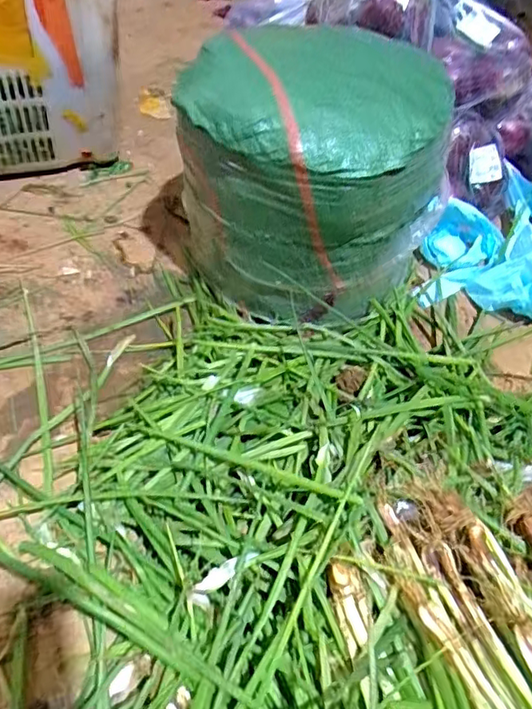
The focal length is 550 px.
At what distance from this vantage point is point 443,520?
47.7 centimetres

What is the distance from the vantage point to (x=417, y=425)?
579 mm

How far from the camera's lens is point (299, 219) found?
1.828ft

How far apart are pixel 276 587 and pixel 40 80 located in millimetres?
663

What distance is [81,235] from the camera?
751 mm

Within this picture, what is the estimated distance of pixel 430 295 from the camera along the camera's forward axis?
74.1cm

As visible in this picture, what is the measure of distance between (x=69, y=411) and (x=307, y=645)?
324 millimetres

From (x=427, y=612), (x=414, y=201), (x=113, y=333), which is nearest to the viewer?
(x=427, y=612)

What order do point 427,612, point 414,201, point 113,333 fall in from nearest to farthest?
point 427,612 < point 414,201 < point 113,333

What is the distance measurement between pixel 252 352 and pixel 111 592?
0.260 meters

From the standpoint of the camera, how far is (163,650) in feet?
1.332

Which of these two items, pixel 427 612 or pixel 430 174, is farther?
pixel 430 174

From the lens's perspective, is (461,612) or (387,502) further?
(387,502)

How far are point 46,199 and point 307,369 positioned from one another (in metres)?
0.468

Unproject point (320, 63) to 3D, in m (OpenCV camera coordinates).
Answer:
(0.060, -0.318, 0.605)

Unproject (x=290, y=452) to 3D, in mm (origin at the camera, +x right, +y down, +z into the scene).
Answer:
(23, 91, 515)

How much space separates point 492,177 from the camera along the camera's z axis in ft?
2.653

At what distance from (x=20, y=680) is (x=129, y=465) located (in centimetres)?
18.2

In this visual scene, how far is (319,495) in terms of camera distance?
476 millimetres

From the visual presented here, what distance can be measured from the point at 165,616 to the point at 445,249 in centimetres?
59.4

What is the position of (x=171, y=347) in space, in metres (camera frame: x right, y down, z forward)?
(-0.108, -0.008, 0.630)

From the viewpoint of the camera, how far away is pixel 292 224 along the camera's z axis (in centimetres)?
56.5

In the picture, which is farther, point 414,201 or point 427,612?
point 414,201
